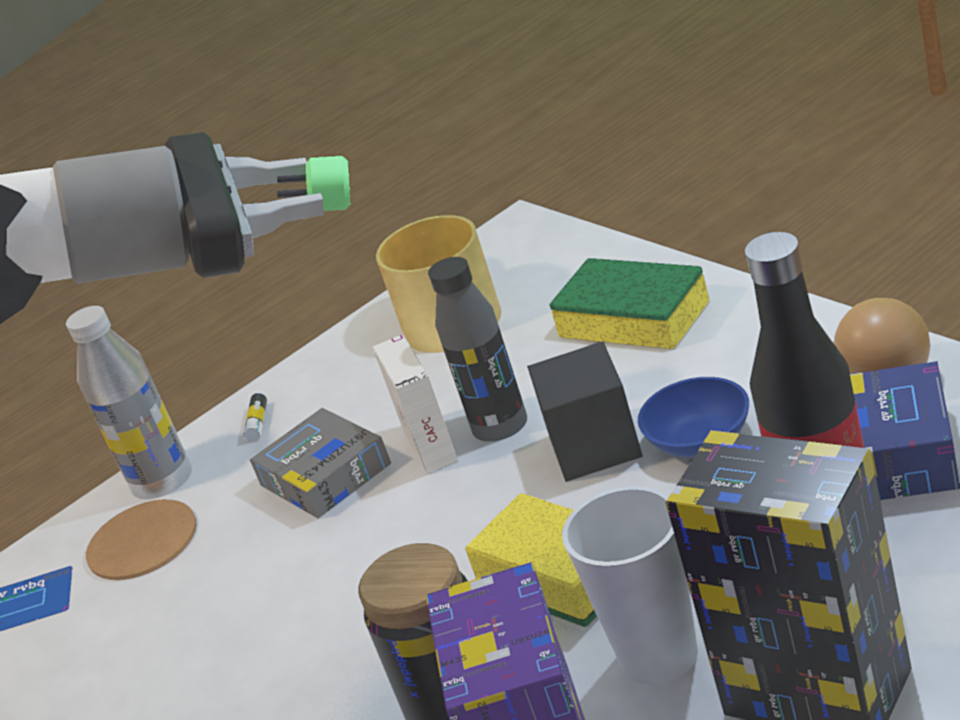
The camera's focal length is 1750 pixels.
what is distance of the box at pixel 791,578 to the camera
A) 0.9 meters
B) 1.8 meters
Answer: A) 0.9 meters
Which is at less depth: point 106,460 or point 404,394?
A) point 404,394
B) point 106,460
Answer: A) point 404,394
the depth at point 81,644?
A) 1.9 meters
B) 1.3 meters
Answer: B) 1.3 meters
